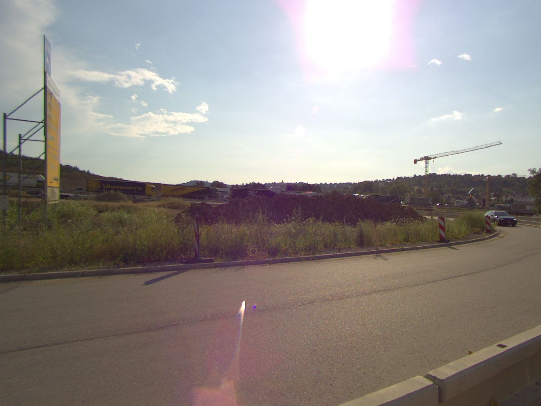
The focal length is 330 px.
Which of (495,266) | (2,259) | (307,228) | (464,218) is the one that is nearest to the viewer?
(2,259)

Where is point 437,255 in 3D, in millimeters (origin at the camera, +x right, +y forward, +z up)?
(5549, 10848, -1672)

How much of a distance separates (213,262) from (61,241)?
389cm

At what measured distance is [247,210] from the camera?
77.8ft

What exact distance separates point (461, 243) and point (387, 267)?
8.61 meters

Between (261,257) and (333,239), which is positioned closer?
(261,257)

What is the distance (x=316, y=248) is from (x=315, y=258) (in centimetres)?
192

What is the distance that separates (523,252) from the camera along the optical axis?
38.8 ft

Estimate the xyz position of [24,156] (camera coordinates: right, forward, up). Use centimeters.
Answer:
(-665, 926, 120)

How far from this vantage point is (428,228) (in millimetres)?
17860

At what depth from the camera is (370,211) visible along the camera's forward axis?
1147 inches

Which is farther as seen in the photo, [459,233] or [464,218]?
[464,218]

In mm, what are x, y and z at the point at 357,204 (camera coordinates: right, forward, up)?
(7918, 29840, -144)

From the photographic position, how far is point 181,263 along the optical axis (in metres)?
8.26

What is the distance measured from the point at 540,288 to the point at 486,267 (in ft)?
7.81

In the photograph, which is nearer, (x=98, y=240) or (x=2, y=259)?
(x=2, y=259)

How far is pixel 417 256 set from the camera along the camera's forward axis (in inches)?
413

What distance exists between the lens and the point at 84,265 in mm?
7665

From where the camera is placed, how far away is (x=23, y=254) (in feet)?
27.7

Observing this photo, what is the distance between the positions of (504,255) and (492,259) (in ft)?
3.78

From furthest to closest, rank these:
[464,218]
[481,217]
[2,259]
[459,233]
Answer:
[464,218]
[481,217]
[459,233]
[2,259]

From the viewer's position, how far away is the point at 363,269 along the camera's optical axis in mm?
8380

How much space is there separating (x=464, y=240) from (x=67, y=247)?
16879 millimetres
